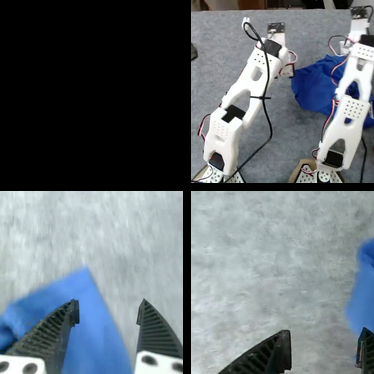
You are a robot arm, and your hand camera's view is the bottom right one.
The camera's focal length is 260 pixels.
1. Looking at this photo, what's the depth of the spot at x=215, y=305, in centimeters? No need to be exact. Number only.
19
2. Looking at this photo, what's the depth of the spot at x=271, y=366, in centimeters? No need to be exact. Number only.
11
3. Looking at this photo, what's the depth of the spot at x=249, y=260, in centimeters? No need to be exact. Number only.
19
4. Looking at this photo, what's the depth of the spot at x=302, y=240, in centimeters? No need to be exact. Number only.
18
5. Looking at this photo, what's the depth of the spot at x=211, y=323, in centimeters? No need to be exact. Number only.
20
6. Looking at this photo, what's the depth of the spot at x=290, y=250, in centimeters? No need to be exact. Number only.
18
